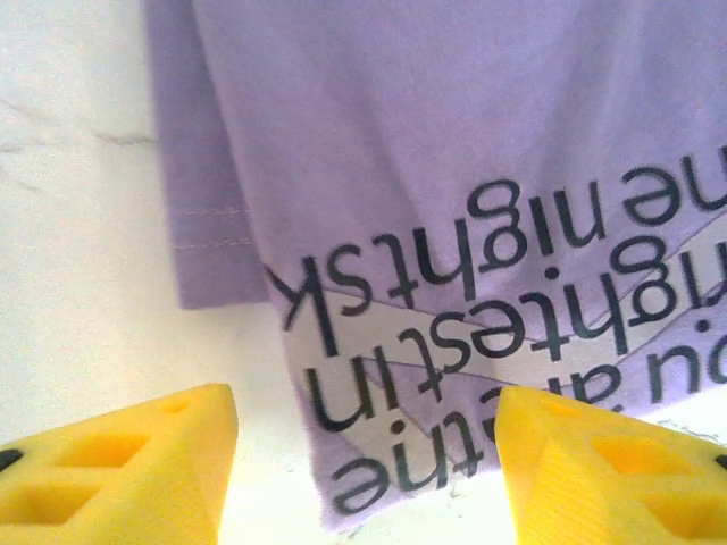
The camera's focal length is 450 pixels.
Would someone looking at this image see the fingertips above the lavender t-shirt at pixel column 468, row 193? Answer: no
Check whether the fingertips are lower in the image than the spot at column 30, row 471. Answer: no
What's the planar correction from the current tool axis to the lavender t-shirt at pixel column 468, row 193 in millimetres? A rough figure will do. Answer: 23 millimeters right; 38 millimeters up
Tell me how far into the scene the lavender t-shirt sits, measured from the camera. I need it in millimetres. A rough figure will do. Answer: 102 millimeters
